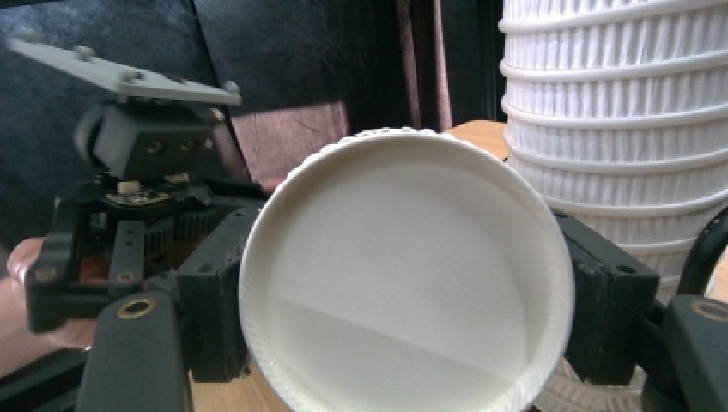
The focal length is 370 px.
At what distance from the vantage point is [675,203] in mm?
116

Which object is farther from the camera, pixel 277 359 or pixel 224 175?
pixel 224 175

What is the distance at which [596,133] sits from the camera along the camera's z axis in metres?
0.115

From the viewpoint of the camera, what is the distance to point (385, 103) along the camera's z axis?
56.09 inches

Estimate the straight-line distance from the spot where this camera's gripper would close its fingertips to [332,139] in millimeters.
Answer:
1288

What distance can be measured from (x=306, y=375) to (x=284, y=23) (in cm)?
125.4

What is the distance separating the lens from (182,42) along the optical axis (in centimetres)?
105.1

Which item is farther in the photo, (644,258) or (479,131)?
(479,131)

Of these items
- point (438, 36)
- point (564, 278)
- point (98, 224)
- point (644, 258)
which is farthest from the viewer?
point (438, 36)

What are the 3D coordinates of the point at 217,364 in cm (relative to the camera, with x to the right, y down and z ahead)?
(-2.9, 3.2, 7.5)

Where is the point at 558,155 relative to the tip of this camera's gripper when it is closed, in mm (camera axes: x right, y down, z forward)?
(58, -24, 14)

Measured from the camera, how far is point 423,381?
0.075 metres

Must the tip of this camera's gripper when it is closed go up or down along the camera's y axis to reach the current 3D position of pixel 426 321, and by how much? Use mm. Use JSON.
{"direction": "down", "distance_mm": 17}

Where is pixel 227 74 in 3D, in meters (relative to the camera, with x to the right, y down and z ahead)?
(-0.415, -0.400, 1.138)

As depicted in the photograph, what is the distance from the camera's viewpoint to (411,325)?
77 mm

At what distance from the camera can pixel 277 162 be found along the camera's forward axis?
1.298m

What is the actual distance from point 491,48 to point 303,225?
1.589 meters

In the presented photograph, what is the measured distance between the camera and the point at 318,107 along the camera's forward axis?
1296 millimetres

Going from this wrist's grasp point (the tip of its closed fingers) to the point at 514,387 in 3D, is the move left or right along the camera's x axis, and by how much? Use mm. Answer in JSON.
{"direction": "right", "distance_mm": 21}

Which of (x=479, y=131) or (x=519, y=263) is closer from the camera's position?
(x=519, y=263)

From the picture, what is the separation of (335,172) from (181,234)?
14.0 cm

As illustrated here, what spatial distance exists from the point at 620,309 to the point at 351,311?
5.2 cm

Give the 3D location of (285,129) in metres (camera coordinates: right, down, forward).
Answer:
(-0.263, -0.258, 1.271)

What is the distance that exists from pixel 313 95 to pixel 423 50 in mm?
494

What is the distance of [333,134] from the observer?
4.480 feet

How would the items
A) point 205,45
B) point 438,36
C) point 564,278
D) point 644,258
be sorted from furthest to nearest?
1. point 438,36
2. point 205,45
3. point 644,258
4. point 564,278

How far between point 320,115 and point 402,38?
427 millimetres
